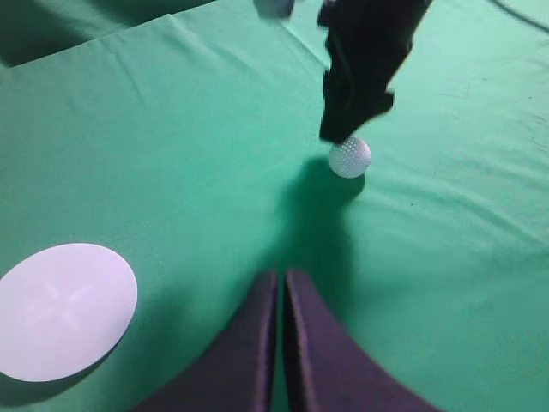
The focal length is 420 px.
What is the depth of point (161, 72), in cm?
55.2
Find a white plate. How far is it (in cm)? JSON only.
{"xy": [60, 310], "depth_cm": 34.3}
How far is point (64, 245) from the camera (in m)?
0.381
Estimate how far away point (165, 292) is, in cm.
35.3
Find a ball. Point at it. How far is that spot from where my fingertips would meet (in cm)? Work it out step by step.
Where the fingertips would meet: pixel (282, 302), depth ≈ 12.0 cm
Ball: pixel (351, 156), depth ≈ 38.5 cm
Ahead = object depth − fingertip depth = 38.5 − 12.0 = 26.5 cm
Right of the fingertips ≈ 6.8 cm
Down from the fingertips ≈ -6.4 cm
Total distance = √(ahead² + right² + down²) = √(26.5² + 6.8² + (-6.4)²) = 28.1 cm
